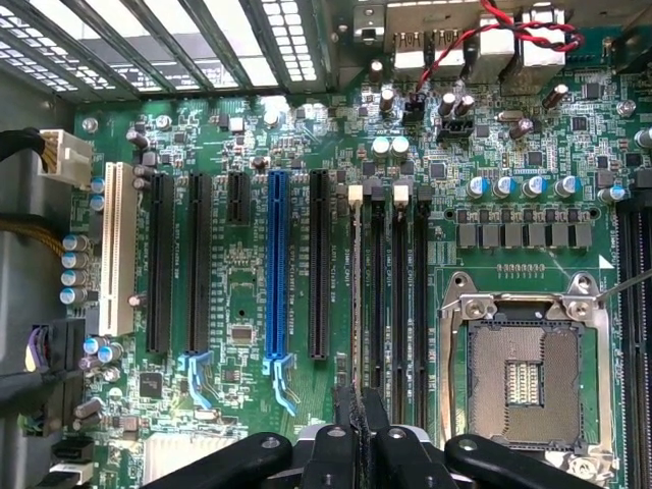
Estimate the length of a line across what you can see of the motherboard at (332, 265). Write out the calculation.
True span ≈ 26.4 cm
Edges: (86, 265), (617, 265)
Span in the image = 617 − 86 = 531 px
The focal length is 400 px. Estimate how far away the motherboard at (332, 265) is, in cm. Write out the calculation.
Distance from the camera = focal length × true span ÷ span in the image = 400 × 26.4 ÷ 531 = 19.9 cm
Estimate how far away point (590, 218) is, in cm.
18.7
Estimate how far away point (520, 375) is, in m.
0.186
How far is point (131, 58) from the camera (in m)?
0.174
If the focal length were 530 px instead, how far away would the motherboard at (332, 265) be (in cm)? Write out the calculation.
Distance from the camera = focal length × true span ÷ span in the image = 530 × 26.4 ÷ 531 = 26.4 cm
